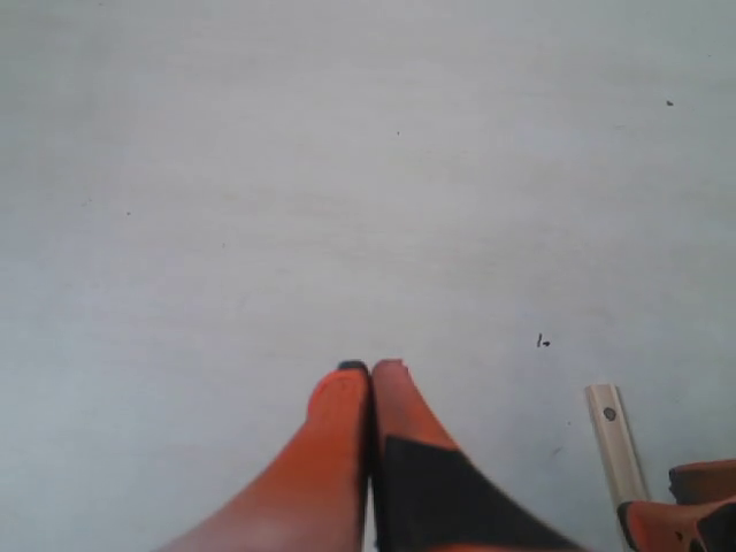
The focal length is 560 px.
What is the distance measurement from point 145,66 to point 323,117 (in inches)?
5.33

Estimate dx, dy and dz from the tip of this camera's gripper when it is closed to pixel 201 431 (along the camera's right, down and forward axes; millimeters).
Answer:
(-93, 69, 196)

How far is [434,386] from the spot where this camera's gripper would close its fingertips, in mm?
229

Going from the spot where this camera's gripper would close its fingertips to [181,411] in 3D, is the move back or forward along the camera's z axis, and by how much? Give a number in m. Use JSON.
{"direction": "forward", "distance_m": 0.200}

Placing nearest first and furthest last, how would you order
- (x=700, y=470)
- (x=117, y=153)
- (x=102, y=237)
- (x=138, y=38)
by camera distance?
1. (x=700, y=470)
2. (x=102, y=237)
3. (x=117, y=153)
4. (x=138, y=38)

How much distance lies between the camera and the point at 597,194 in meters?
0.411

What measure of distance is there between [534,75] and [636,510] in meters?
0.316

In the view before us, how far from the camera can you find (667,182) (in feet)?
1.385

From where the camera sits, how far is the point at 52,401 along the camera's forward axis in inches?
12.40

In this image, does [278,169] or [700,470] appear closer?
[700,470]

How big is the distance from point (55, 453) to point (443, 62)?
1.218 feet

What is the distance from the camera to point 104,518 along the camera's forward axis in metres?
0.294

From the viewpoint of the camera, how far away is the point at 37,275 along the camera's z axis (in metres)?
0.344

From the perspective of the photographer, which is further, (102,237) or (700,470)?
(102,237)

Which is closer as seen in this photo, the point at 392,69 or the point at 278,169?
the point at 278,169

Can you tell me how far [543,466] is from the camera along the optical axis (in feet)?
1.074

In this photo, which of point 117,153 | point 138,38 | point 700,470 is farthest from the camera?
point 138,38

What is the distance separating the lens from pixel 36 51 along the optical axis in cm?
41.3

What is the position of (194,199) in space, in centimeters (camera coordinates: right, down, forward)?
(-11.3, -3.4, 37.6)

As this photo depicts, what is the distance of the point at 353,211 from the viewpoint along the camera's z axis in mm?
385

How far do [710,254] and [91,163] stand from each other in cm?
42.7

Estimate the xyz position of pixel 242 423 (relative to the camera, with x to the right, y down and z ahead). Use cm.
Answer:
(-7.0, 9.7, 32.0)

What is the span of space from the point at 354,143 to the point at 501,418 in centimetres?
21.0

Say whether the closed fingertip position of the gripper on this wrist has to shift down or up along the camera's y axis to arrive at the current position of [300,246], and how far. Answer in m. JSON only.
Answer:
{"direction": "up", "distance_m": 0.034}

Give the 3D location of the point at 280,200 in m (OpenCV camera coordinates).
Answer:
(-0.058, -0.034, 0.382)

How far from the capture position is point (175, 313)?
13.48 inches

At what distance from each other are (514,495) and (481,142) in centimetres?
23.9
